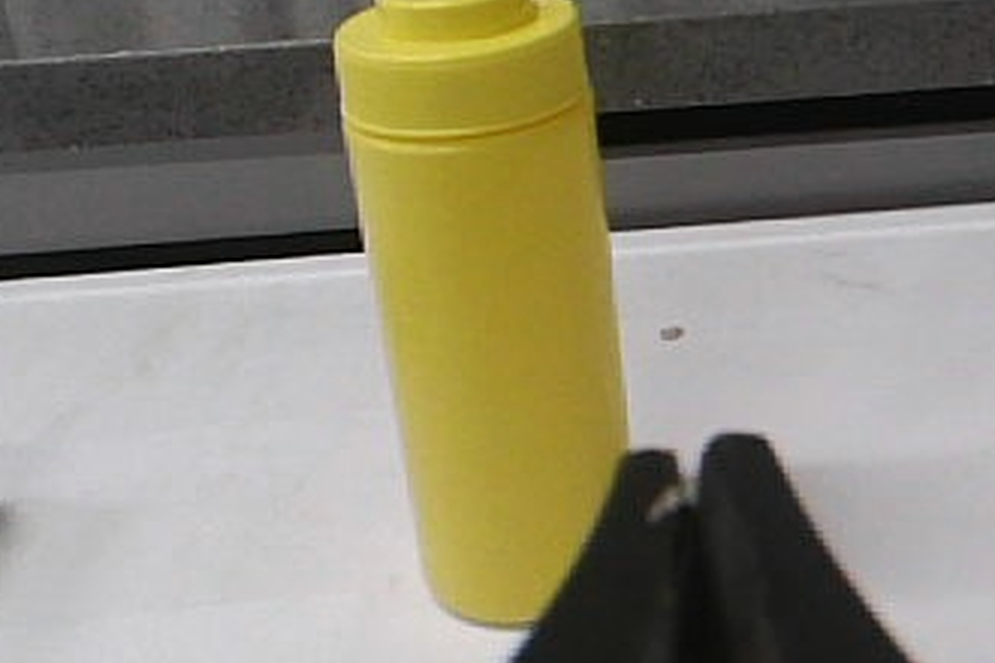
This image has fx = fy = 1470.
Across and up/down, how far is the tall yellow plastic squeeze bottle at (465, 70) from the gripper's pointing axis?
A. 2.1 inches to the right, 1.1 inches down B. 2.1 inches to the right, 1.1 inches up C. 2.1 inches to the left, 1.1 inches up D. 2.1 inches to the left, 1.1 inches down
D. 2.1 inches to the left, 1.1 inches down
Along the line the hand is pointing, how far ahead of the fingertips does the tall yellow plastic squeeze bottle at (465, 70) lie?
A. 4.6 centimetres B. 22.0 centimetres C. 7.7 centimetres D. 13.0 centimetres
B. 22.0 centimetres
